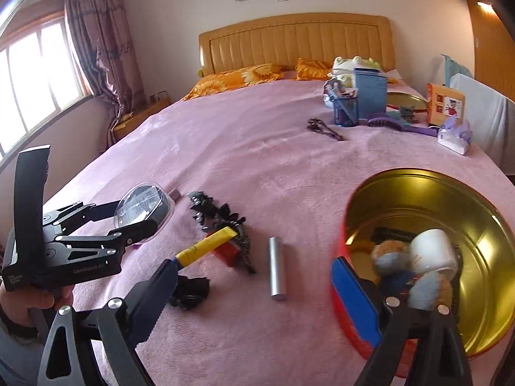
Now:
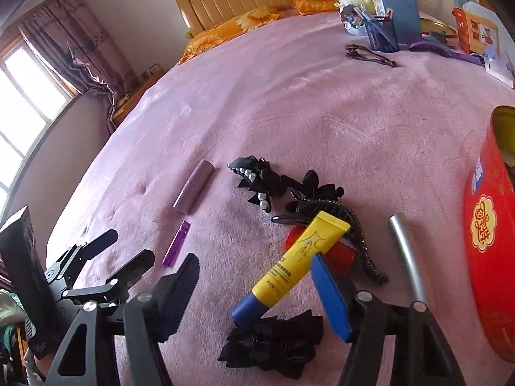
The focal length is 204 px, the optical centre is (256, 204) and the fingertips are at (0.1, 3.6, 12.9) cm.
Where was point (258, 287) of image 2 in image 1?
[179, 254]
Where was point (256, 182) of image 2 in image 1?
[198, 206]
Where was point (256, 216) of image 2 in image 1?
[195, 226]
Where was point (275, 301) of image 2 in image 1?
[186, 264]
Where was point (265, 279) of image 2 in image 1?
[184, 250]
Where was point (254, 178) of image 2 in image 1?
[198, 204]
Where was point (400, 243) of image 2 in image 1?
[271, 253]
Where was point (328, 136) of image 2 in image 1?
[255, 188]
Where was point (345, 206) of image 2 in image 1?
[240, 226]
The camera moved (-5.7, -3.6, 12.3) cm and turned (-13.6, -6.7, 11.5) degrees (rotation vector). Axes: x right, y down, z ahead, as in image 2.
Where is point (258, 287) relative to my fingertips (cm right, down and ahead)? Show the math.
Same point in image 1: (179, 254)
Lens distortion: small
Without the rotation = (179, 254) rotated by (13.6, 6.7, -11.5) degrees = (213, 215)
Parallax in y = 215 - 287 = -72 px
Pixels from centre = 215 - 204 = 11 px
Depth = (focal length * move down - pixels from centre * move ahead) / parallax = (204 * (-3.6) - 11 * 12.3) / (-72) = (-734.4 - 135.3) / (-72) = -869.7 / (-72) = 12.1 cm
Right of the camera ≈ 0.1 cm
Down from the camera ≈ 5.3 cm
From the fingertips = (right, down, depth) - fingertips = (0.1, 5.3, 12.1) - (0.1, 3.6, 12.9) = (0.0, 1.7, -0.8) cm
Would closing now pinch that exact spot? maybe
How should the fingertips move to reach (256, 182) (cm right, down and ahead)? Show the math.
Same point in image 1: (198, 206)
Lens distortion: small
Without the rotation = (198, 206) rotated by (13.6, 6.7, -11.5) degrees = (219, 167)
Parallax in x = 219 - 256 = -37 px
Pixels from centre = 219 - 256 = -37 px
Depth = (focal length * move right - pixels from centre * move ahead) / parallax = (204 * (-5.7) - (-37) * 12.3) / (-37) = (-1162.8 - (-455.1)) / (-37) = -707.7 / (-37) = 19.1 cm
Right of the camera = (x - centre x) * depth / focal length = (256 - 256) * 19.1 / 204 = 0.0 cm
Down from the camera = (y - centre y) * depth / focal length = (182 - 204) * 19.1 / 204 = -2.1 cm
From the fingertips = (right, down, depth) - fingertips = (0.0, -2.1, 19.1) - (0.1, 3.6, 12.9) = (-0.1, -5.7, 6.2) cm
Would closing now pinch that exact spot? no
